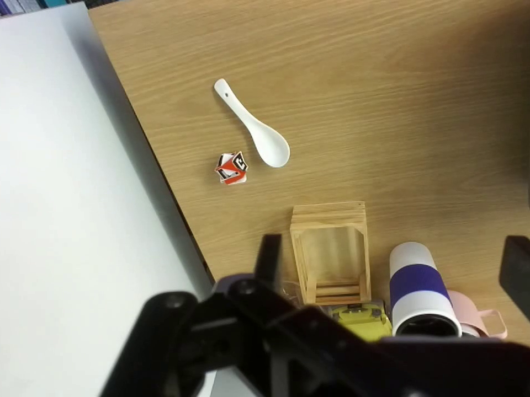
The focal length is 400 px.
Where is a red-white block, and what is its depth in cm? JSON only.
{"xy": [232, 167], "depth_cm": 56.5}
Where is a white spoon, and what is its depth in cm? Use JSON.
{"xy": [258, 126], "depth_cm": 54.7}
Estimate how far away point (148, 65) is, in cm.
52.6
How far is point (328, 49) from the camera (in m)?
0.506
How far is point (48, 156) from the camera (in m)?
0.519
